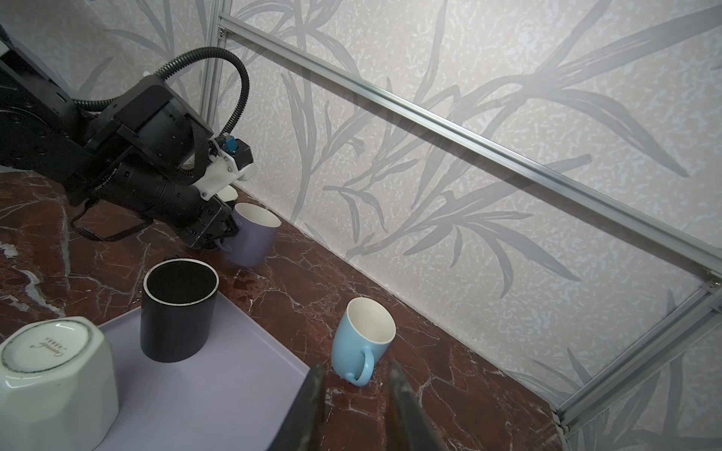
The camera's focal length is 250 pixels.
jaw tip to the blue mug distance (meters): 0.28
